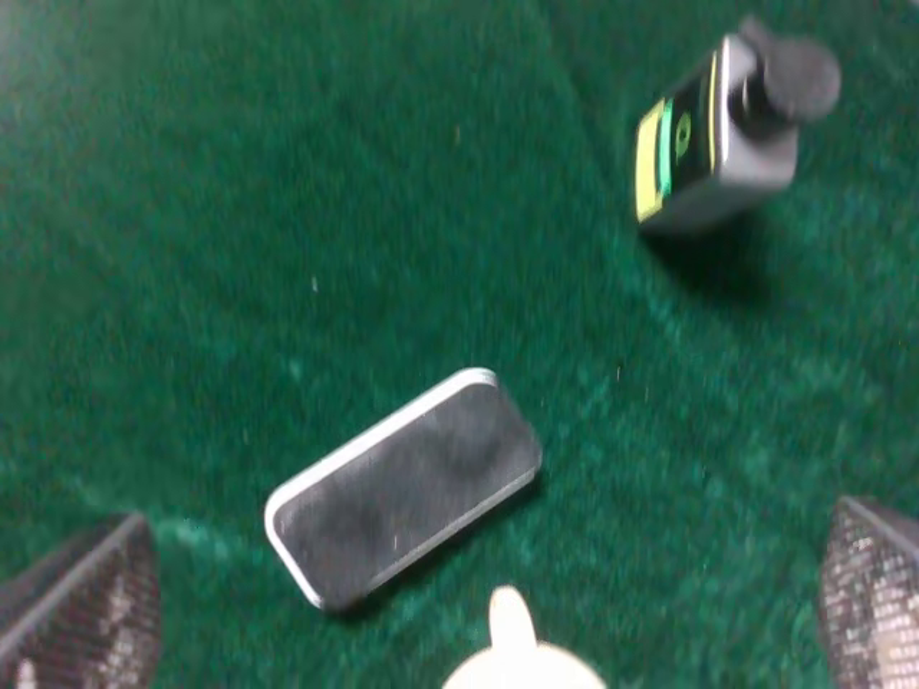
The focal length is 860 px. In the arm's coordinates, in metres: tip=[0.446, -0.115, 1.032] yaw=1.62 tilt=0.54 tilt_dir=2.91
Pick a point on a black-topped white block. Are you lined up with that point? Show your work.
Black-topped white block: pixel (402, 488)
Spot straight below the gripper: (363, 491)
Offset right in the picture ~ 0.017 m
Offset up in the picture ~ 0.001 m
Picture right, in the arm's axes = (cos(yaw), sin(yaw)) = (cos(1.62), sin(1.62)) = (-0.049, 0.999)
Picture up, in the arm's axes = (-sin(yaw), cos(yaw)) = (-0.999, -0.049)
Move = offset right * picture right + offset up * picture up = 0.017 * (-0.049, 0.999) + 0.001 * (-0.999, -0.049) = (-0.002, 0.017) m
New position = tip + move = (0.446, -0.115) + (-0.002, 0.017) = (0.444, -0.098) m
Distance to move = sqrt((-0.002)**2 + 0.017**2) = 0.017 m
Lined up (within 0.02 m)? 0.017 < 0.02, so yes
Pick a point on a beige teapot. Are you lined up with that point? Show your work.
Beige teapot: pixel (509, 655)
Spot straight below the gripper: (363, 491)
Offset right in the picture ~ 0.063 m
Offset up in the picture ~ -0.070 m
Picture right, in the arm's axes = (cos(yaw), sin(yaw)) = (cos(1.62), sin(1.62)) = (-0.049, 0.999)
Picture up, in the arm's axes = (-sin(yaw), cos(yaw)) = (-0.999, -0.049)
Move = offset right * picture right + offset up * picture up = 0.063 * (-0.049, 0.999) + (-0.070) * (-0.999, -0.049) = (0.067, 0.066) m
New position = tip + move = (0.446, -0.115) + (0.067, 0.066) = (0.513, -0.049) m
Distance to move = sqrt(0.067**2 + 0.066**2) = 0.094 m
Lined up (within 0.02 m)? 0.094 >= 0.02, so no
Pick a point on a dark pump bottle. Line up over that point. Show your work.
Dark pump bottle: pixel (717, 135)
Spot straight below the gripper: (363, 491)
Offset right in the picture ~ 0.145 m
Offset up in the picture ~ 0.151 m
Picture right, in the arm's axes = (cos(yaw), sin(yaw)) = (cos(1.62), sin(1.62)) = (-0.049, 0.999)
Picture up, in the arm's axes = (-sin(yaw), cos(yaw)) = (-0.999, -0.049)
Move = offset right * picture right + offset up * picture up = 0.145 * (-0.049, 0.999) + 0.151 * (-0.999, -0.049) = (-0.158, 0.137) m
New position = tip + move = (0.446, -0.115) + (-0.158, 0.137) = (0.288, 0.022) m
Distance to move = sqrt((-0.158)**2 + 0.137**2) = 0.209 m
Lined up already (within 0.02 m)? 0.209 >= 0.02, so no
